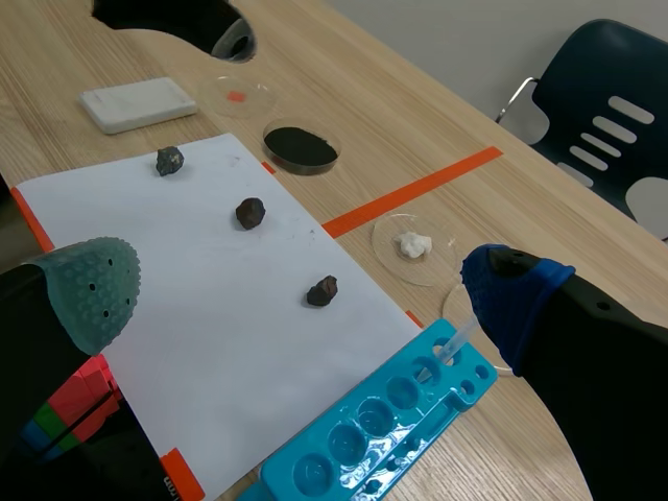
(1) Would you say pixel column 124, row 50 or pixel column 285, row 332 is farther from the camera? Reply in plain English.
Solution: Pixel column 124, row 50, I'd say.
(2) Please report the distance between the lens and pixel column 640, row 144. Reply in plain English.
Solution: 1.039 m or so.
(3) How far is pixel column 245, row 211 away from pixel column 340, row 424? Reply in plain English.
Solution: I'd say 0.215 m.
